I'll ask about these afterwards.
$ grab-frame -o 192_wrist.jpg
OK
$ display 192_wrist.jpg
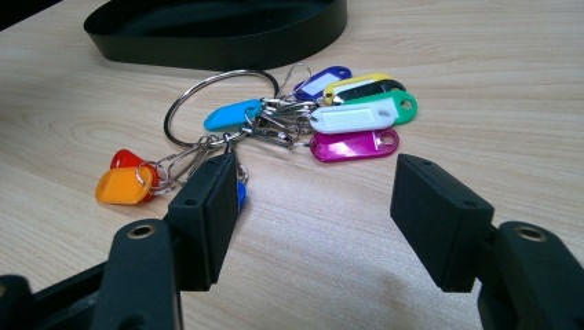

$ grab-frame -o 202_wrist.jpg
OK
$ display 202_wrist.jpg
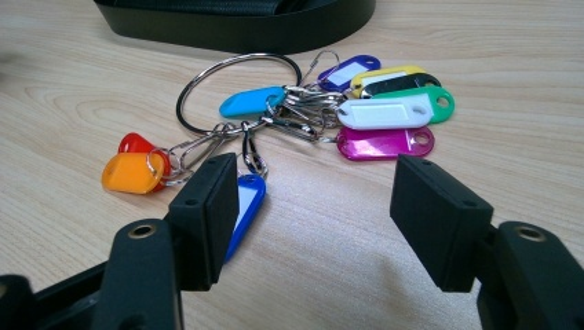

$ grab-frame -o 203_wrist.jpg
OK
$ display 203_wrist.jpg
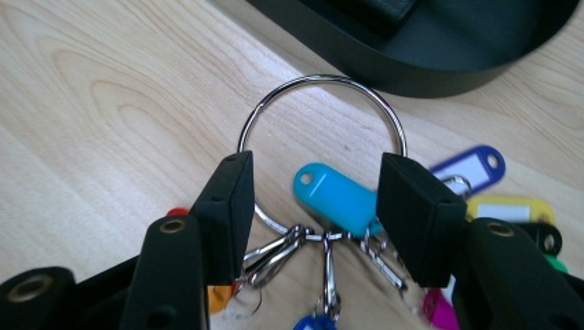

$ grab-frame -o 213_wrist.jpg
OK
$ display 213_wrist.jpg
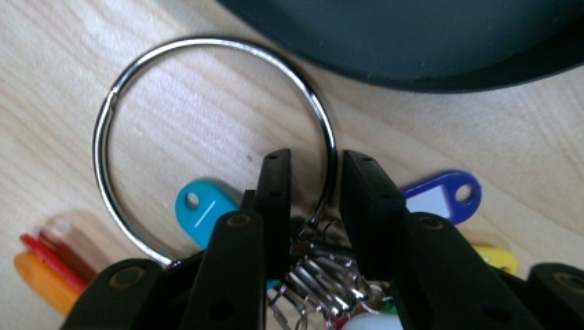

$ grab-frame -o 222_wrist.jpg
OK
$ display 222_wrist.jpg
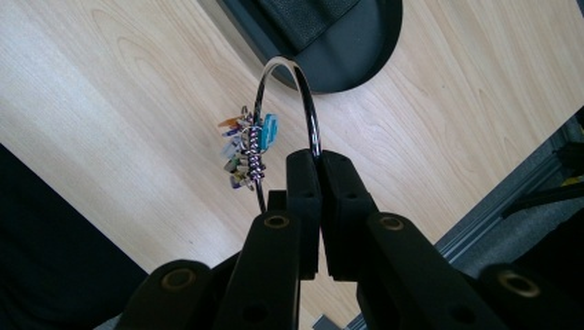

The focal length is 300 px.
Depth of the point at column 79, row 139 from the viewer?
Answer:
About 27.5 cm.
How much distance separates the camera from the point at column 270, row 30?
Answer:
Looks like 29.4 cm.
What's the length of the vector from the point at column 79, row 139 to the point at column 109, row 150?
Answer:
Best guess: 2.7 cm.
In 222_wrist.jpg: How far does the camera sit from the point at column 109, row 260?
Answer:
Depth: 36.0 cm.
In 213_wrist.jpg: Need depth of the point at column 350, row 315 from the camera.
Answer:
Depth: 11.2 cm.
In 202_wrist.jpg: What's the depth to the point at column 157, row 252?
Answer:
It's roughly 6.1 cm from the lens.
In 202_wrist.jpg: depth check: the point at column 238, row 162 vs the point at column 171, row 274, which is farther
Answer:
The more distant is the point at column 238, row 162.
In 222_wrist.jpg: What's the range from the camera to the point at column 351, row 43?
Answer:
Roughly 31.7 cm.
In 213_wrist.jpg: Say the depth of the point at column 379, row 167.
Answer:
8.3 cm.
